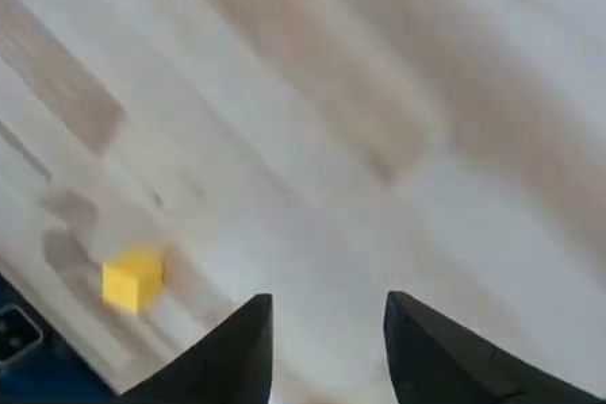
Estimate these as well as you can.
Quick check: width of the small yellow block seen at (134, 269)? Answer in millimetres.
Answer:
39
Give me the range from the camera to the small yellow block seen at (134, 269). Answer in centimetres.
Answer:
30.3
